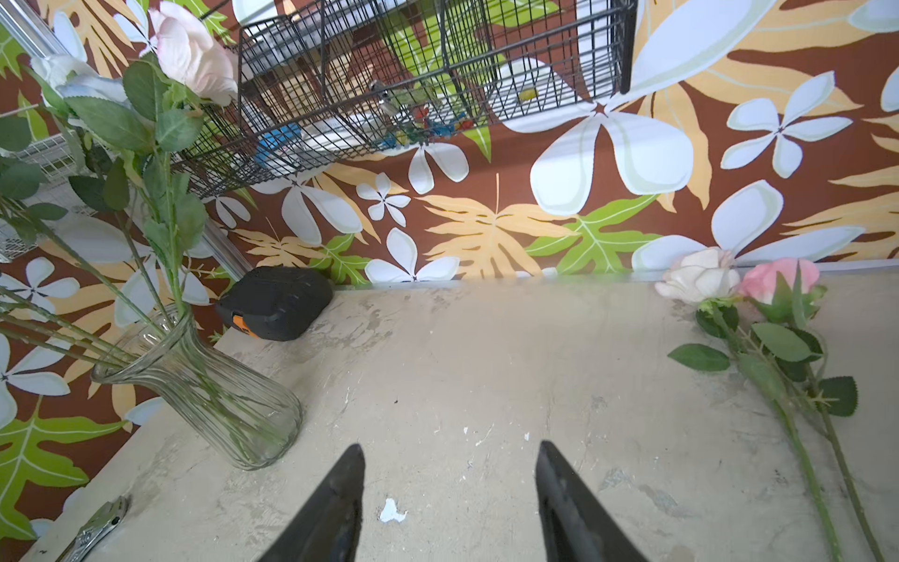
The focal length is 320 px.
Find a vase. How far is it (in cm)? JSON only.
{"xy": [239, 408], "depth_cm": 39.0}
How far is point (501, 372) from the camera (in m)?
0.413
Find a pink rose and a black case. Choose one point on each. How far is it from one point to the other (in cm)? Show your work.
Pink rose: pixel (198, 63), depth ≈ 28.5 cm
Black case: pixel (273, 303), depth ≈ 60.0 cm
Difference in the image plane ≈ 24.8 cm
Depth difference = 60.0 − 28.5 = 31.5 cm
Total distance = √(difference in the image plane² + depth difference²) = √(24.8² + 31.5²) = 40.1 cm
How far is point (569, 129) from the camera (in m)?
0.385
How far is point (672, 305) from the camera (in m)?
0.400
